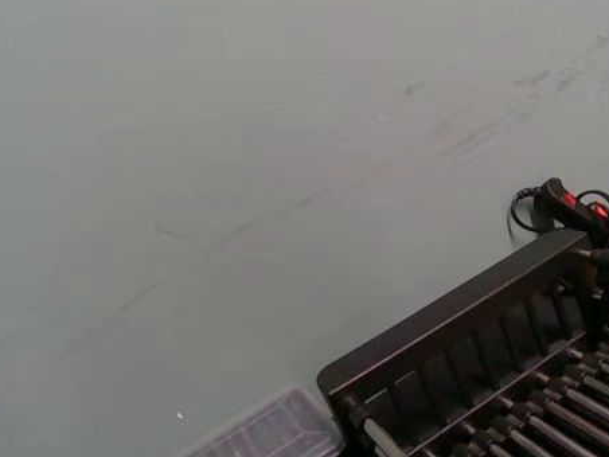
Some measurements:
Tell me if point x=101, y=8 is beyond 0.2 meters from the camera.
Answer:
yes
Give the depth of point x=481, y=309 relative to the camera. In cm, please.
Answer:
38.2
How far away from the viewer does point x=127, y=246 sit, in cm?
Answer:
39.6
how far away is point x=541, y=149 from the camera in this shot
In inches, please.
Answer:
19.1
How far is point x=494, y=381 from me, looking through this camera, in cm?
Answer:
39.4
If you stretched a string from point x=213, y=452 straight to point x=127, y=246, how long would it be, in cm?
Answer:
18.2
